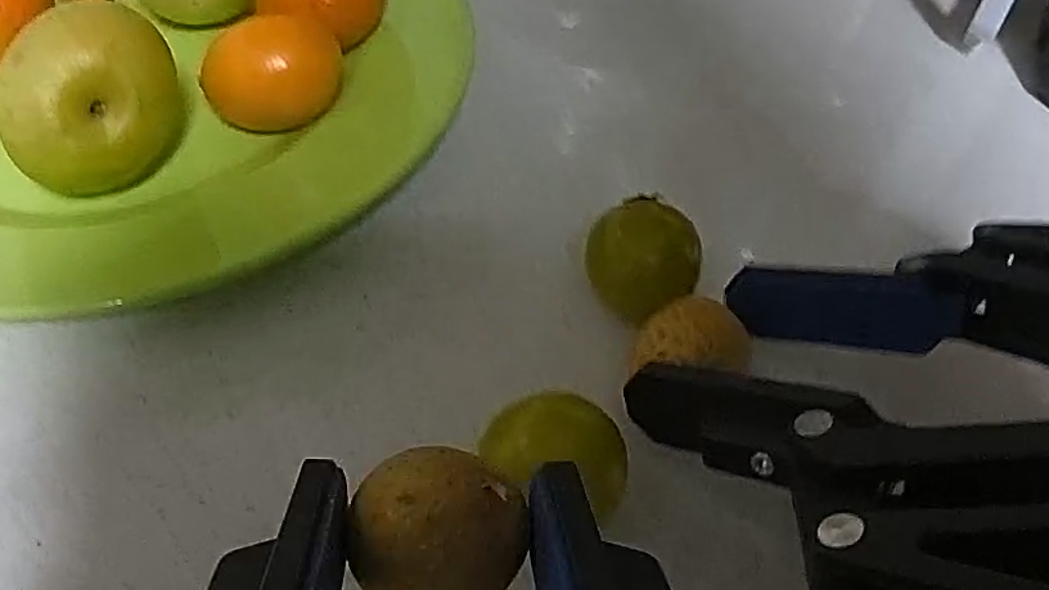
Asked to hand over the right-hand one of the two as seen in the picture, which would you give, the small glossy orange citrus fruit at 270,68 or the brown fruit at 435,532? the brown fruit
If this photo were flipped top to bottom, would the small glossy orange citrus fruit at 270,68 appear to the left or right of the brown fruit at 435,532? left
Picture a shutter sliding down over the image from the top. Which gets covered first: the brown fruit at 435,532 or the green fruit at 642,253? the green fruit
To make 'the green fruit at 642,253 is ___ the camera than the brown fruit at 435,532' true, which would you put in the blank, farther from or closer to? farther from
